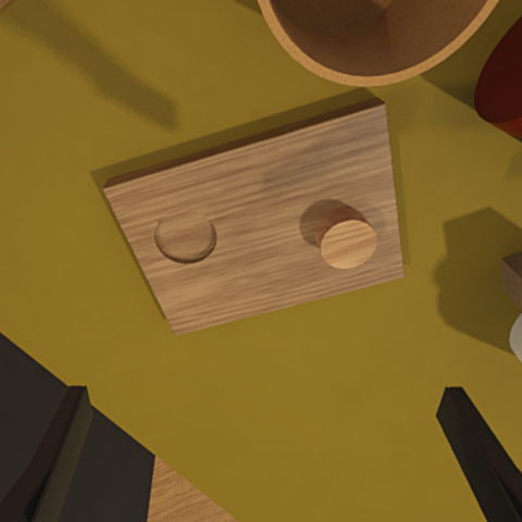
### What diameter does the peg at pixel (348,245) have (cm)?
3

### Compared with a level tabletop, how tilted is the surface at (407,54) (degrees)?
85

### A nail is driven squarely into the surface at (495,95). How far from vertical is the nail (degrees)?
90

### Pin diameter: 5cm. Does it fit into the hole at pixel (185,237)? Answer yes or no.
No.

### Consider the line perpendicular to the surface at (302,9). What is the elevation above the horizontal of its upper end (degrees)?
90

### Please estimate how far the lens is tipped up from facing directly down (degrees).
33

